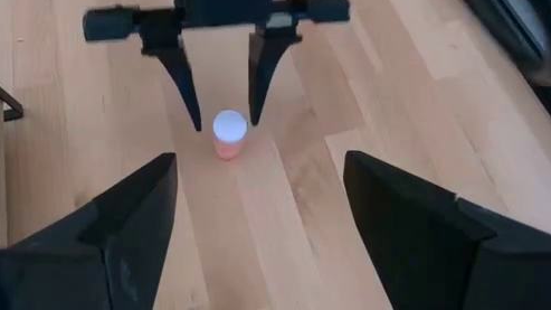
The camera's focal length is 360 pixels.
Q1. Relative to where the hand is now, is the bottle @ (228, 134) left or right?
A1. left

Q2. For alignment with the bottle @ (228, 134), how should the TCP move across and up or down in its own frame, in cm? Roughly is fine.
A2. left by 1 centimeter / down by 6 centimeters

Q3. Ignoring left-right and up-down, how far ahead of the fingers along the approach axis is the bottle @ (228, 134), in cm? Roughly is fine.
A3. 16 centimeters

